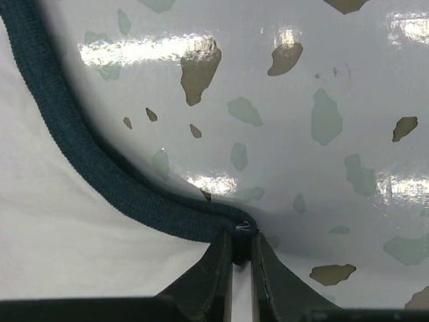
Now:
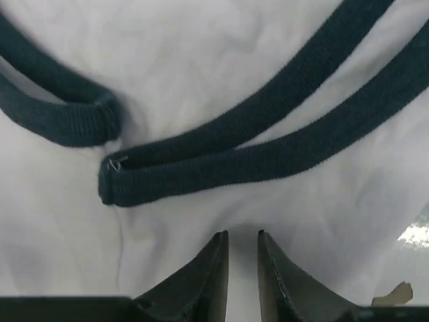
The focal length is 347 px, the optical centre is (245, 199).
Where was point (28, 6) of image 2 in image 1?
out of view
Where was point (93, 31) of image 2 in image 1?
out of view
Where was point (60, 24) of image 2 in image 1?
out of view
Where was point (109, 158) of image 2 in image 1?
moved
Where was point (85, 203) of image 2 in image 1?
out of view
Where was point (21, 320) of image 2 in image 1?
on the gripper
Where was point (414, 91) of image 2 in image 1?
out of view
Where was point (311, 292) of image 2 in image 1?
on the gripper
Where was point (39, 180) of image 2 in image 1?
out of view
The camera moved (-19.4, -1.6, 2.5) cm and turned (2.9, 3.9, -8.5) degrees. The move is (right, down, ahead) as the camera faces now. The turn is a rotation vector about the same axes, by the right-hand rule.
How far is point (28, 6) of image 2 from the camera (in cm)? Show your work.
Same point in image 1: out of view, so can't triangulate
Estimated depth ≈ 14.7 cm
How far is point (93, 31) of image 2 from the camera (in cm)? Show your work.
Same point in image 1: out of view, so can't triangulate
Estimated depth ≈ 14.5 cm
